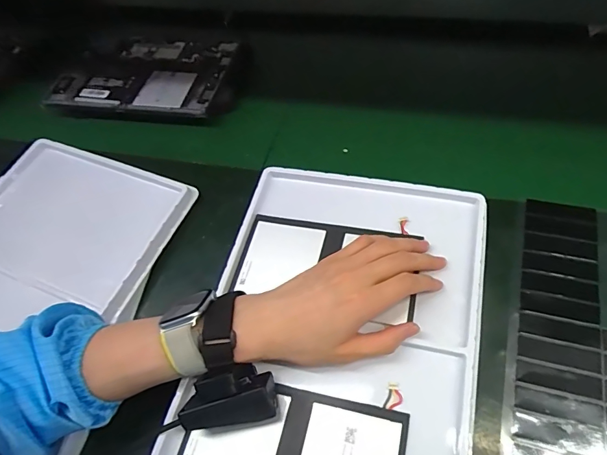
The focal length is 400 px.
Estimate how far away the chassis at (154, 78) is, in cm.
58.4
